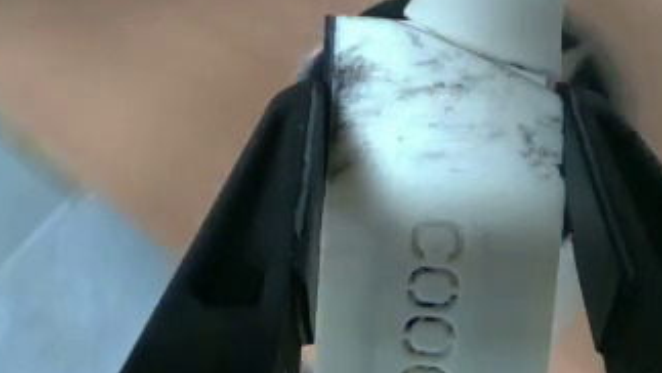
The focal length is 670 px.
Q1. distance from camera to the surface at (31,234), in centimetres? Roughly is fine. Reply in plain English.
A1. The surface at (31,234) sits 146 centimetres from the camera.

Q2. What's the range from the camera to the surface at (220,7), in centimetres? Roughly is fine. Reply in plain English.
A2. The camera sees the surface at (220,7) at a depth of 62 centimetres.

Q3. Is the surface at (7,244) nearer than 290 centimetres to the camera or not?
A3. yep

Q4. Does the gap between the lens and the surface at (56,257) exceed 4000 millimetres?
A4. nope

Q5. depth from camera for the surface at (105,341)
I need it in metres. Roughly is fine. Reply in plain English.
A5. From the viewpoint of this photo, the surface at (105,341) is 1.39 metres away.

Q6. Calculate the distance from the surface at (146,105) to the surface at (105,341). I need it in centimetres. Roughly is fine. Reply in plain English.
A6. In the real scene, the surface at (146,105) and the surface at (105,341) are separated by 94 centimetres, point to point.

